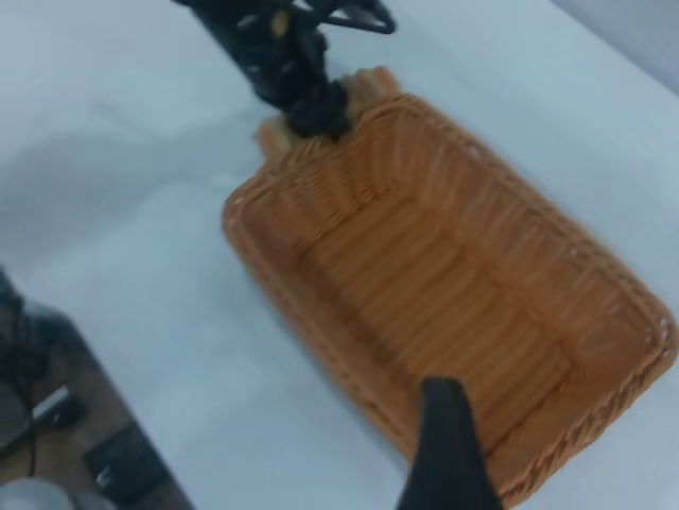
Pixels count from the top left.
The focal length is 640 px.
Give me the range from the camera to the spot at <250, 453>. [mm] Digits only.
501
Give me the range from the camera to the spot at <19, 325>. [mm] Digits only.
1423
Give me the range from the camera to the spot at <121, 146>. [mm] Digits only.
631
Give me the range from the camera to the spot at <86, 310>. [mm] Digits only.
559
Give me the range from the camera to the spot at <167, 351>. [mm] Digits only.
540
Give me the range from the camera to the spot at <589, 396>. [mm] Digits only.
428
